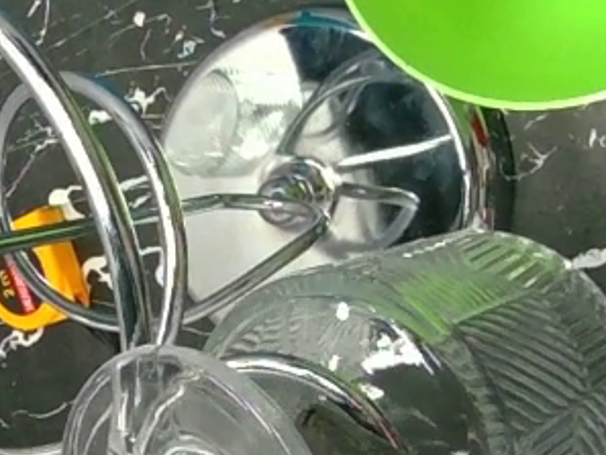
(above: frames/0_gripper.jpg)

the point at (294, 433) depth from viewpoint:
5 inches
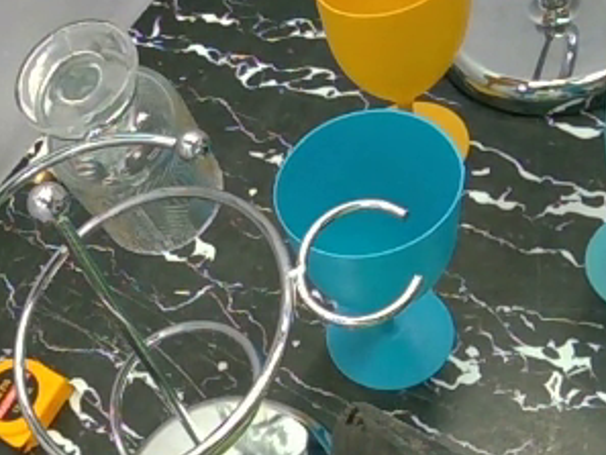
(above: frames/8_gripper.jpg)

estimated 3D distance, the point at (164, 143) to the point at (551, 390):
12 inches
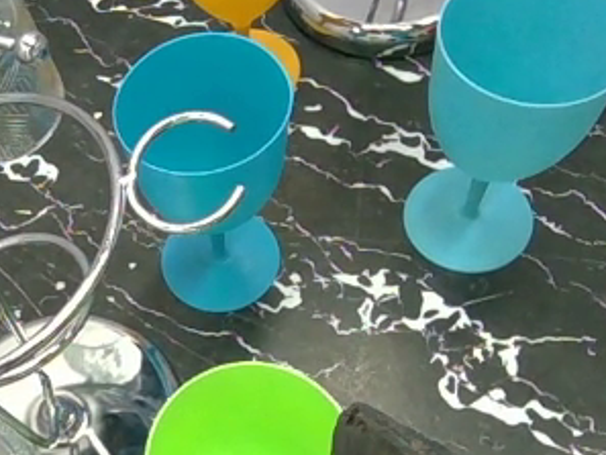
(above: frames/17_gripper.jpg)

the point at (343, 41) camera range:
25 inches
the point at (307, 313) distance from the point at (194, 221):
5 inches
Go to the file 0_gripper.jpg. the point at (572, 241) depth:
14 inches
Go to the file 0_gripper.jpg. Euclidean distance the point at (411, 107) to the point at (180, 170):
4 inches
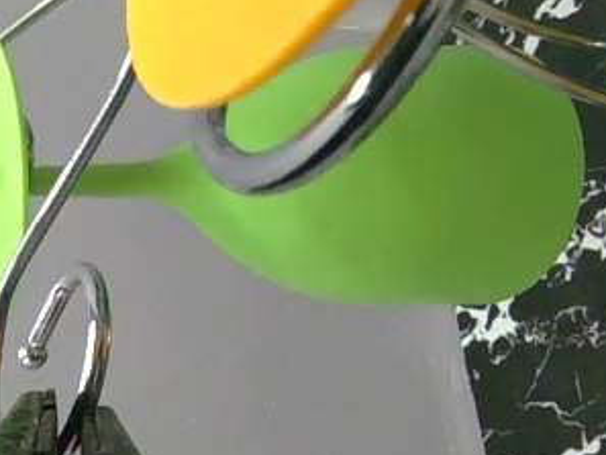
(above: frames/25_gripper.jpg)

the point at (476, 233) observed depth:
10 inches
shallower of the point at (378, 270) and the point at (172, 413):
The point at (378, 270)
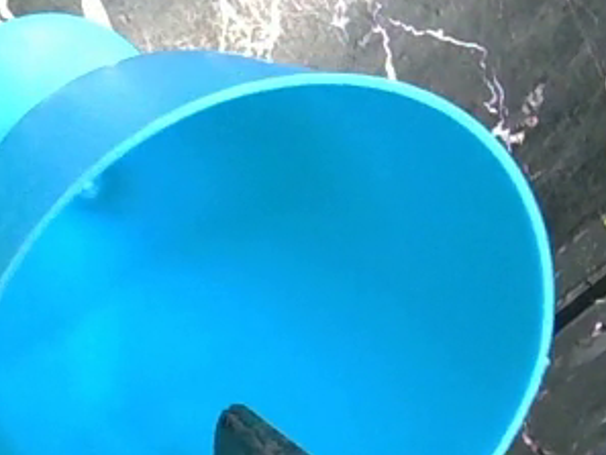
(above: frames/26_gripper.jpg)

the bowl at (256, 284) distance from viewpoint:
7 inches
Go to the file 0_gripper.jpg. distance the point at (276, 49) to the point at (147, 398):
9 inches
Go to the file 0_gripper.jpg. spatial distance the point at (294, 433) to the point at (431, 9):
4 inches
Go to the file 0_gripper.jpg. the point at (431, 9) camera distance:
8 inches
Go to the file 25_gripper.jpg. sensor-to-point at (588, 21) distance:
21 inches
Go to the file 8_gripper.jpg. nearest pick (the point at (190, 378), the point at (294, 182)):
The point at (294, 182)
